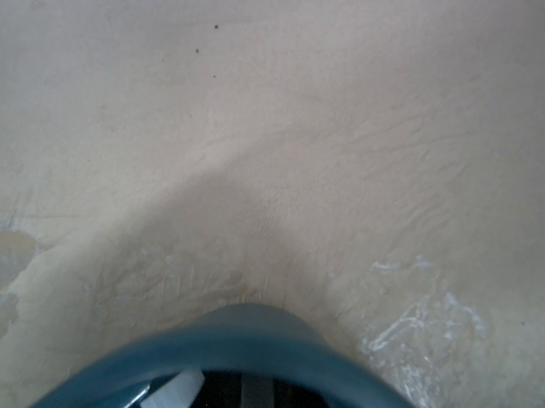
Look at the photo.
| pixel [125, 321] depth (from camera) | 10 centimetres. |
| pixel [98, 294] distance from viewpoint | 10 centimetres. |
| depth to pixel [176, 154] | 11 centimetres. |
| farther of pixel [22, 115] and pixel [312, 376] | Pixel [22, 115]. |
